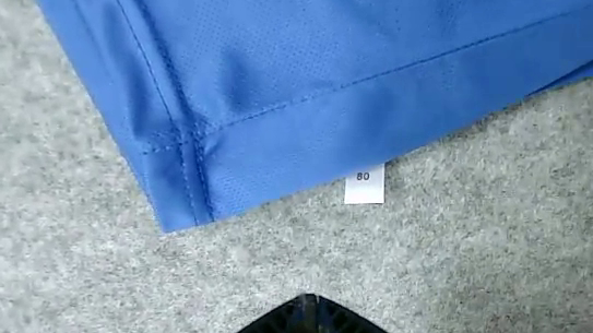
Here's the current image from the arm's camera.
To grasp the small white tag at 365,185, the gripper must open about 0.014 metres.
